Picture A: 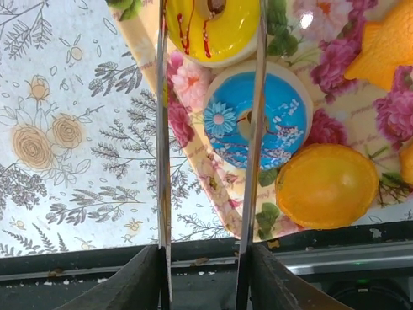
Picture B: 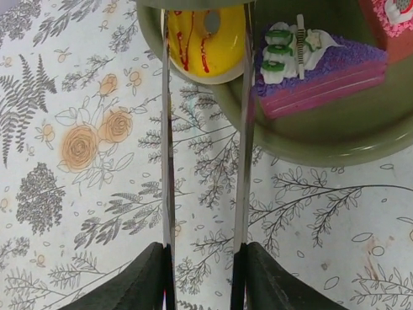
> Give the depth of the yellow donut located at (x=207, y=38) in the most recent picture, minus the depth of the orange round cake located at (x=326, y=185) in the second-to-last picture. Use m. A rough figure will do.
-0.05
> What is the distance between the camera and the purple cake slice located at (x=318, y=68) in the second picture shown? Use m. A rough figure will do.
0.19
